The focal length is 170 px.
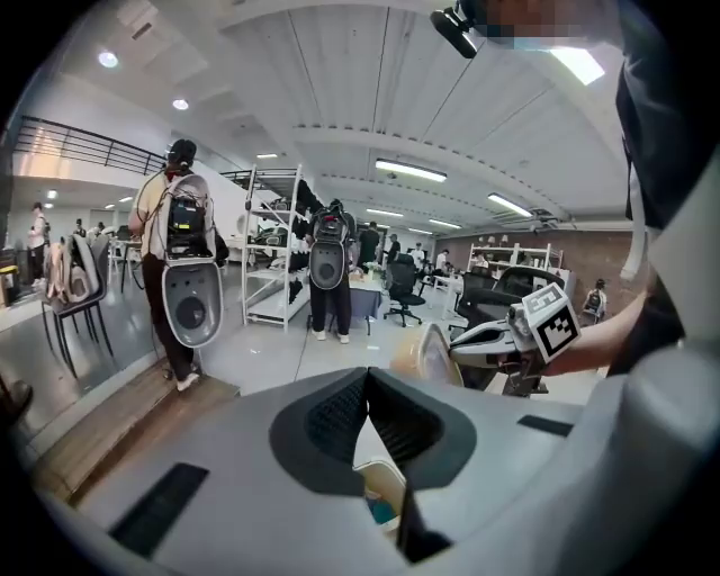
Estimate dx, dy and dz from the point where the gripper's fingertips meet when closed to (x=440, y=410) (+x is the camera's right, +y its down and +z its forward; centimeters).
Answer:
(2.4, -0.1, -5.1)

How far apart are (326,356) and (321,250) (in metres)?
1.082

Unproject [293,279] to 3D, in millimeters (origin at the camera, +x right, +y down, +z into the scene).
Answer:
(-891, -75, 2054)

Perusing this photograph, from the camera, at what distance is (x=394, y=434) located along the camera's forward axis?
0.252ft

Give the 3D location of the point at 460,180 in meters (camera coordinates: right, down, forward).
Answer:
(1.963, -2.130, 2.850)

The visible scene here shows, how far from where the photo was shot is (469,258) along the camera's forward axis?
4462 mm

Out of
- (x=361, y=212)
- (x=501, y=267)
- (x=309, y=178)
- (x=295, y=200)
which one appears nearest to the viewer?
(x=295, y=200)

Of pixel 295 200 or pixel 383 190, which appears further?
pixel 383 190

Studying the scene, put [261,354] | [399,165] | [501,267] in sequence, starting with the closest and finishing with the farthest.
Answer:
[261,354] → [399,165] → [501,267]

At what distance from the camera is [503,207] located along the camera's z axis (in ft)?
10.863

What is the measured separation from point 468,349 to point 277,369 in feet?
5.189

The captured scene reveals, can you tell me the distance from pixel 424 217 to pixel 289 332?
15.911 ft

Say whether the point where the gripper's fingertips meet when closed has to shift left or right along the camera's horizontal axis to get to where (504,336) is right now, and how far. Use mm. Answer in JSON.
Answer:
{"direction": "right", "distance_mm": 211}

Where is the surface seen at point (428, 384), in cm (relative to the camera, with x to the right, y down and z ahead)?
(3.5, 5.3, 8.1)

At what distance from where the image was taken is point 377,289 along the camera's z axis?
2.078 meters

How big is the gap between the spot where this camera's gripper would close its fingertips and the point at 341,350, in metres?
1.850

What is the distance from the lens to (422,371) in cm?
17.5

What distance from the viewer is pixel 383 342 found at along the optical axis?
2.103m

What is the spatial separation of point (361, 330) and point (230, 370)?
1.648m

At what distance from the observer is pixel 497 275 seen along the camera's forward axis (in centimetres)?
394.0

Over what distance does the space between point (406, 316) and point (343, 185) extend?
3.659 m

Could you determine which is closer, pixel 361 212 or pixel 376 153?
pixel 376 153

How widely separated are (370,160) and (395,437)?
146.91 inches

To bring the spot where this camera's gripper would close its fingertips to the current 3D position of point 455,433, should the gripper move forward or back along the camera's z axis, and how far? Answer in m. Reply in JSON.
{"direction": "back", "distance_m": 0.062}

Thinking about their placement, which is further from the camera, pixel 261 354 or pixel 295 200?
pixel 295 200

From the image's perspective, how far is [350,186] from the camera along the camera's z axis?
4.122 metres

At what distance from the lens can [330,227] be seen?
161.8 centimetres
